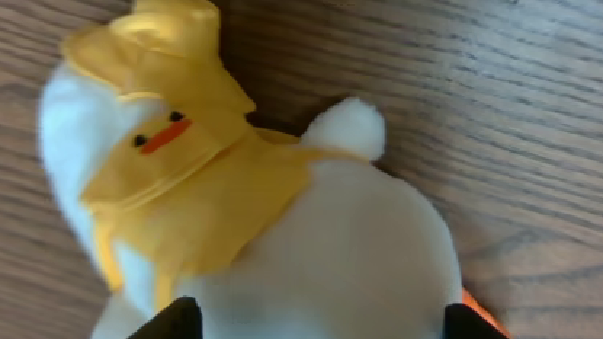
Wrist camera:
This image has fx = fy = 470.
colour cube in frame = 0
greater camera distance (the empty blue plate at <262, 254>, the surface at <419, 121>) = Can't see any empty blue plate
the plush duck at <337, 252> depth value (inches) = 3.9
